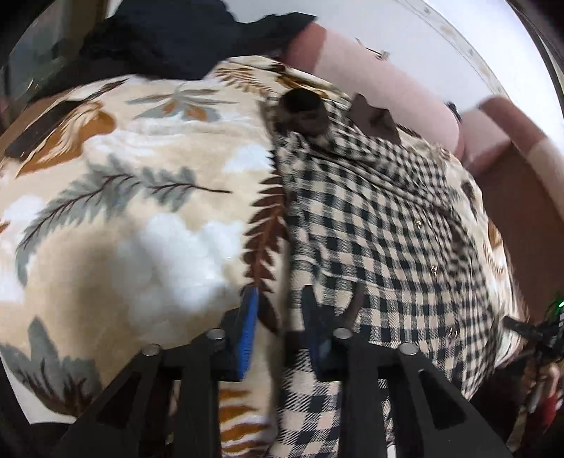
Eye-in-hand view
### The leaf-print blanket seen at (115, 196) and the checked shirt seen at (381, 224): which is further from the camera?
checked shirt

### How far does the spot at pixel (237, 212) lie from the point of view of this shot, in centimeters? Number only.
18

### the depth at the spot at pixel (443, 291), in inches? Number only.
9

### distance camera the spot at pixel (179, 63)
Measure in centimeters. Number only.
28

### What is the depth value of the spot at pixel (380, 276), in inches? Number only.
8

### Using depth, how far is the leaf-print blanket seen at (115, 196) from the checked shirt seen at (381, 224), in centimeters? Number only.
28

